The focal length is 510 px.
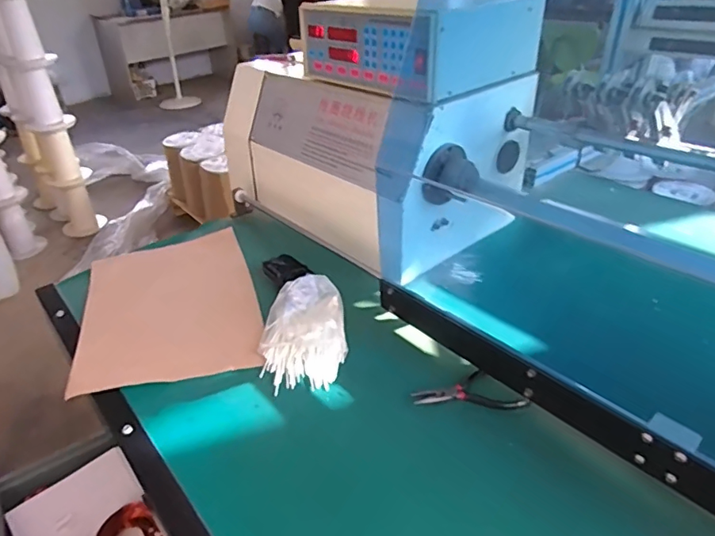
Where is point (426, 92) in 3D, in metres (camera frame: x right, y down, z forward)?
(0.088, -0.230, 0.660)

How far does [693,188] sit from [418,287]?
2036mm

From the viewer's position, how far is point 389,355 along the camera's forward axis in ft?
2.142

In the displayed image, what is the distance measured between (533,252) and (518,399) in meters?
0.348

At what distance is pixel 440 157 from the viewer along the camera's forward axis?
71.3 centimetres

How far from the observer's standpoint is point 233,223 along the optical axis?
961 millimetres

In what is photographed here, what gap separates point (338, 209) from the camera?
1004 millimetres

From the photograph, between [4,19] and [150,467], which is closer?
[150,467]

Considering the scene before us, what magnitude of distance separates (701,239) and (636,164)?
168.8cm

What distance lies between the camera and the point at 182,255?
2.874ft

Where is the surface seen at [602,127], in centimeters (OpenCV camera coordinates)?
(33.8, -19.6, 72.5)

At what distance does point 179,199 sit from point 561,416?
7.896 ft

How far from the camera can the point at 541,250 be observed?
2.847 feet

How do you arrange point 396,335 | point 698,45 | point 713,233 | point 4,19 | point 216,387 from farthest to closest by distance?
1. point 4,19
2. point 698,45
3. point 713,233
4. point 396,335
5. point 216,387

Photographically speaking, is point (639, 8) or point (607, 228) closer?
point (607, 228)

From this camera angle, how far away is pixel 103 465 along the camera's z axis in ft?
3.693

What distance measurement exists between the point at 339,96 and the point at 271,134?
0.652 ft

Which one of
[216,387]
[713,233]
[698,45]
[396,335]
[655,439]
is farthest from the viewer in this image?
[698,45]

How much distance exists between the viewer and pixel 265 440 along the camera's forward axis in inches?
22.29

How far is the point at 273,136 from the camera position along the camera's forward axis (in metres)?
0.943

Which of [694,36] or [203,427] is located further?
[694,36]

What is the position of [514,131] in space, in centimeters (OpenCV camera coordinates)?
(25.1, -22.0, 82.8)

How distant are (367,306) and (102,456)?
2.636 feet
